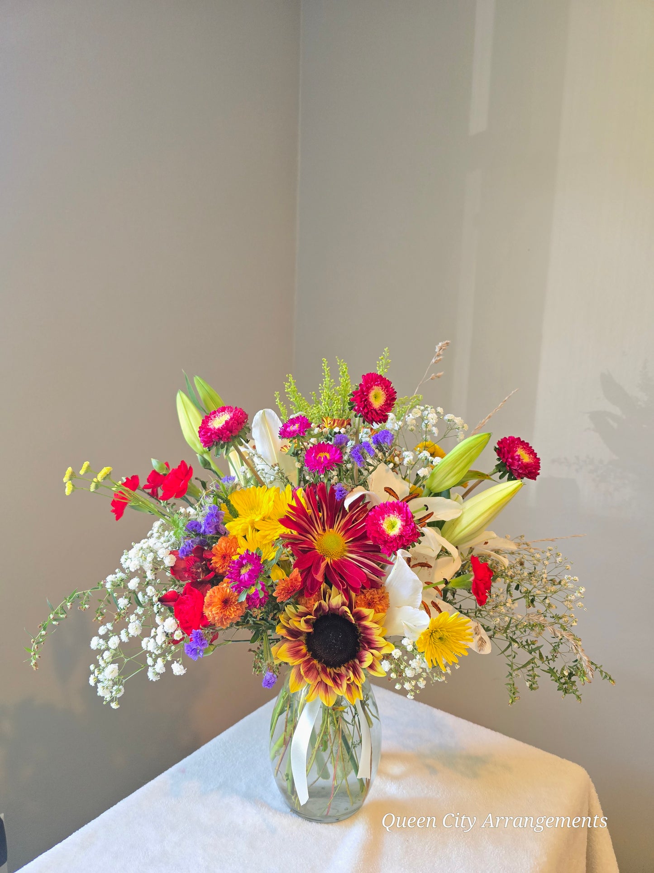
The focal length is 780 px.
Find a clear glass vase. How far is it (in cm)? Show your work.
Pixel: (326, 753)
Edge pixels: (307, 687), (328, 820)
Size in pixels = sqrt((328 - 307)^2 + (820 - 687)^2) = 135 px
True size: about 16.1 cm
Distance from the camera = focal length * true size / size in pixels = 780 * 16.1 / 135 = 93.0 cm
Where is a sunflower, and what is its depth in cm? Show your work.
Pixel: (331, 646)
Edge pixels: (289, 604), (364, 681)
Size in pixels = sqrt((364 - 289)^2 + (681 - 604)^2) = 107 px
True size: about 11.3 cm
Distance from the camera = focal length * true size / size in pixels = 780 * 11.3 / 107 = 82.4 cm
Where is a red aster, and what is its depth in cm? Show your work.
Pixel: (332, 542)
Edge pixels: (297, 498), (365, 587)
Size in pixels = sqrt((365 - 297)^2 + (587 - 498)^2) = 112 px
True size: about 11.9 cm
Distance from the camera = focal length * true size / size in pixels = 780 * 11.9 / 112 = 82.9 cm
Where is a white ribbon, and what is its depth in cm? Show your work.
Pixel: (303, 747)
Edge pixels: (300, 805), (309, 700)
Size in pixels = sqrt((309 - 300)^2 + (805 - 700)^2) = 105 px
True size: about 12.0 cm
Distance from the camera = focal length * true size / size in pixels = 780 * 12.0 / 105 = 89.1 cm
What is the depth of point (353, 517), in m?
0.828
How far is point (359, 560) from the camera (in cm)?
83.2
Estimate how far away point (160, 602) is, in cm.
84.6
